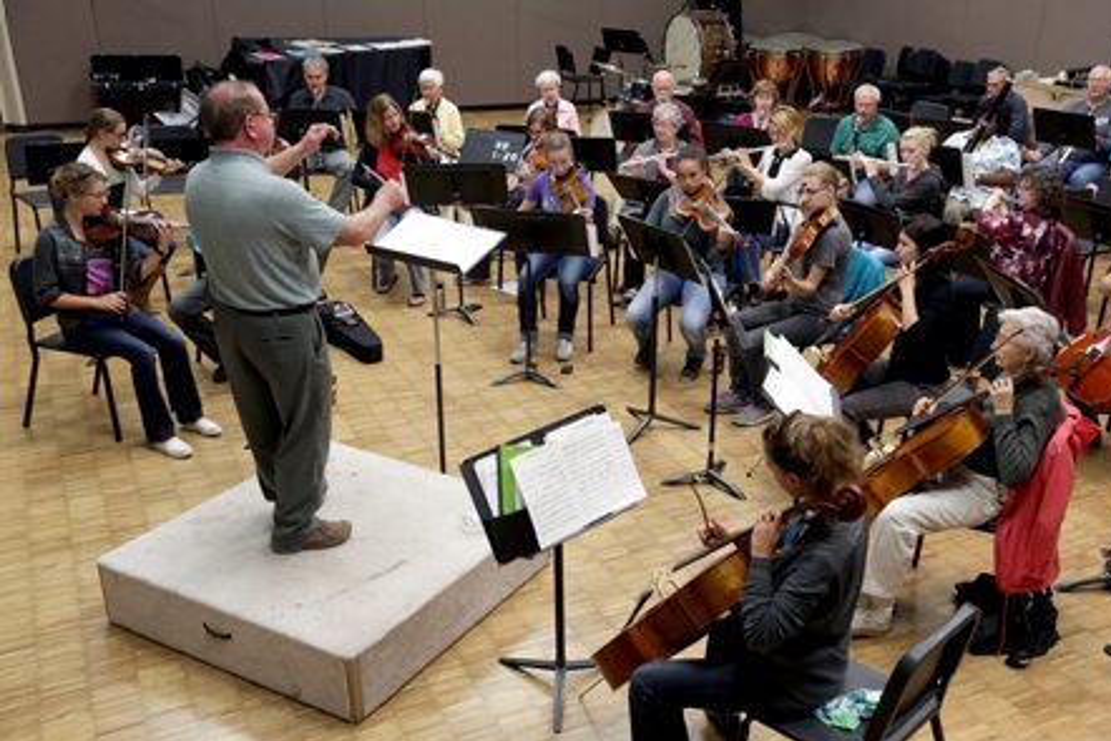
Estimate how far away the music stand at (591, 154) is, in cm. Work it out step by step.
Edge pixels: (573, 154), (617, 154)
Actual size ≈ 32.1 cm
Size in pixels = 617 - 573 = 44 px
Focal length ≈ 1090 px
Depth = focal length × actual size / size in pixels = 1090 × 32.1 / 44 = 795.2 cm
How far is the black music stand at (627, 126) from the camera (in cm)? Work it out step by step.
Edge pixels: (610, 126), (652, 126)
Actual size ≈ 34.4 cm
Size in pixels = 652 - 610 = 42 px
Depth = focal length × actual size / size in pixels = 1090 × 34.4 / 42 = 892.8 cm
